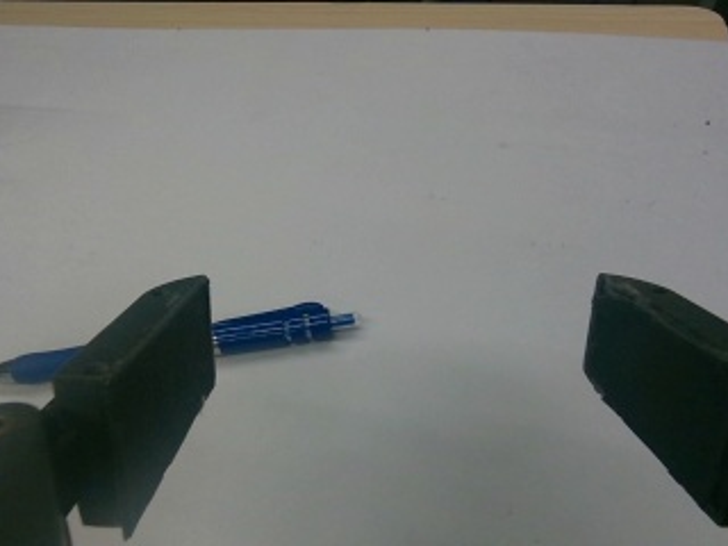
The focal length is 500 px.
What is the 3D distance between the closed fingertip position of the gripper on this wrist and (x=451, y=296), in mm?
89

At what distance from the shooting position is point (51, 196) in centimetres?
26.7

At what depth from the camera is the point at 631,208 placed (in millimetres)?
217

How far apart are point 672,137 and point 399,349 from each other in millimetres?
177

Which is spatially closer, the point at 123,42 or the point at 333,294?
the point at 333,294

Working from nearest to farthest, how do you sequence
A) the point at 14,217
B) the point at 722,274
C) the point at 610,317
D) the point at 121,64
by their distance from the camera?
the point at 610,317
the point at 722,274
the point at 14,217
the point at 121,64

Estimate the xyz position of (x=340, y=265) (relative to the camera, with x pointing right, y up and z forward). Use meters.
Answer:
(-0.010, 0.003, 0.214)

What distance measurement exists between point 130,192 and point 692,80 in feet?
1.018

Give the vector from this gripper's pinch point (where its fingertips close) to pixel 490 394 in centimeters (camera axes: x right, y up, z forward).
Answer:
(3.6, -3.5, 5.7)

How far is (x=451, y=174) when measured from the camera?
24.3 cm

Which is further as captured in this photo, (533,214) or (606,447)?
(533,214)

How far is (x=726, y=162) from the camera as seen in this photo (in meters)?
0.228

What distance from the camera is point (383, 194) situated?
0.784 ft

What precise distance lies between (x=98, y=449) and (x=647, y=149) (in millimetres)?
259

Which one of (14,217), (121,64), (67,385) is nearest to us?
(67,385)

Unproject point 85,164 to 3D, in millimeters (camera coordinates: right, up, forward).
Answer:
(-163, 63, 284)

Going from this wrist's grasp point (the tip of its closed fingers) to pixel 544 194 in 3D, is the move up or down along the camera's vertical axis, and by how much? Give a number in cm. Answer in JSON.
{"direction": "up", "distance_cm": 4.2}

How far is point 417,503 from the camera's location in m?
0.149

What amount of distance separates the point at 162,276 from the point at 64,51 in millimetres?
294

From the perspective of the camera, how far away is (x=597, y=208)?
219 millimetres

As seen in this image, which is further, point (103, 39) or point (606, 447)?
point (103, 39)

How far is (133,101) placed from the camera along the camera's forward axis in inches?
12.84

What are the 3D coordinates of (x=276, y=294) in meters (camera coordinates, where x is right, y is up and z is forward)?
(-0.037, -0.009, 0.206)

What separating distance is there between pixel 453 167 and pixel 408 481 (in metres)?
0.153

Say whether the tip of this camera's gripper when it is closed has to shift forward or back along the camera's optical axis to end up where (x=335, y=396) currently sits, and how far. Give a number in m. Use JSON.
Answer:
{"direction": "forward", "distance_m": 0.062}

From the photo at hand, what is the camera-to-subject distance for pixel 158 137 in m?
0.293

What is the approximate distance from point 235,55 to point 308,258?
210 millimetres
